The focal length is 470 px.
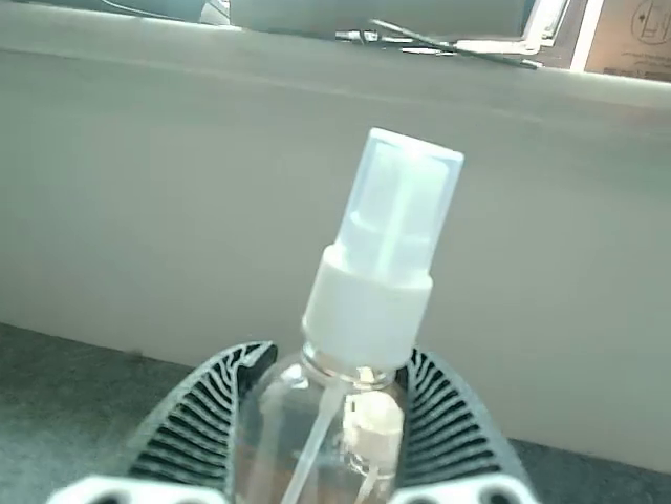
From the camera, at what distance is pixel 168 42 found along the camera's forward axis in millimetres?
308

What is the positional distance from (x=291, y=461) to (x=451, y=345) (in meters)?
0.278

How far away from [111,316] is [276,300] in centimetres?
15.1

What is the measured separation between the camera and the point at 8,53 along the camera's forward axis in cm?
35.3

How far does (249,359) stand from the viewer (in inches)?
4.43

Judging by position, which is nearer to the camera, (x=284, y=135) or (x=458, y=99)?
(x=458, y=99)

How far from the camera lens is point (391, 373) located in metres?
0.104

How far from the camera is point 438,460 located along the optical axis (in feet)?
0.281

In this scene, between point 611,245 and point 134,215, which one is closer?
point 611,245

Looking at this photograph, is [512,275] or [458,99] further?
[512,275]

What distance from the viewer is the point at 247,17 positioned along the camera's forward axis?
0.989 feet

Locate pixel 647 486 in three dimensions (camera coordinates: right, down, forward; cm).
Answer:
(21.4, 16.7, 33.6)

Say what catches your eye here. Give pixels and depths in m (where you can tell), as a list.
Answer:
- clear bottle (316,442)
- pale wall (158,189): 0.365 m

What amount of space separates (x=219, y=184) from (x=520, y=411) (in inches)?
11.19

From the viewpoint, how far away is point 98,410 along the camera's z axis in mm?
339

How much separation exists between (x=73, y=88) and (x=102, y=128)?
0.034 m

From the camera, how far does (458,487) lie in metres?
0.074

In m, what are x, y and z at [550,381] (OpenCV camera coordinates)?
(0.150, 0.095, 0.349)
